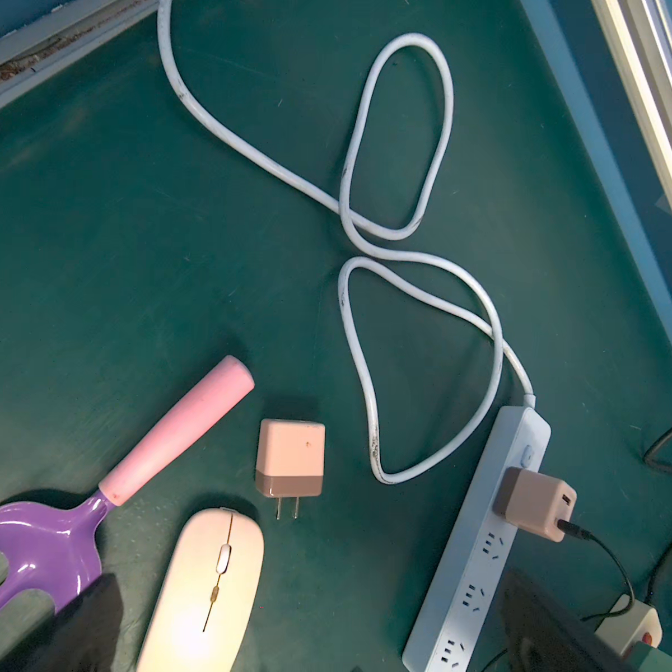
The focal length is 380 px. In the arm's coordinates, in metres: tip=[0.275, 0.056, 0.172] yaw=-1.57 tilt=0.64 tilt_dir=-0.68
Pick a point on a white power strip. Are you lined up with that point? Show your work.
White power strip: at (471, 559)
Where the gripper would land if it went straight down: (201, 454)
Error right in the image ≈ 0.202 m
Error up in the image ≈ -0.088 m
Image right, in the arm's axes = (cos(yaw), sin(yaw)) = (cos(-1.57), sin(-1.57)) = (0.001, -1.000)
Image up, in the arm's axes = (-sin(yaw), cos(yaw)) = (1.000, 0.001)
Move = error right × image right + error up × image up = 0.202 × (0.001, -1.000) + (-0.088) × (1.000, 0.001) = (-0.088, -0.202) m
Goal = tip + move = (0.275, 0.056) + (-0.088, -0.202) = (0.187, -0.146) m
Length of the move = √((-0.088)² + (-0.202)²) = 0.220 m
Lined up (within 0.02 m)? 0.220 ≥ 0.02, so no
